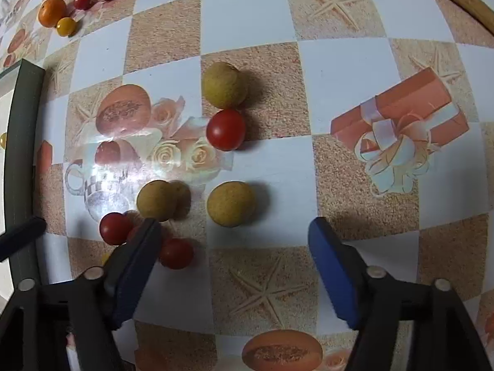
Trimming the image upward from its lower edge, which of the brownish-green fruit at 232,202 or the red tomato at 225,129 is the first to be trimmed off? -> the brownish-green fruit
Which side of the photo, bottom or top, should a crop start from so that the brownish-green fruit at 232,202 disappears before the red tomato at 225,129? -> bottom
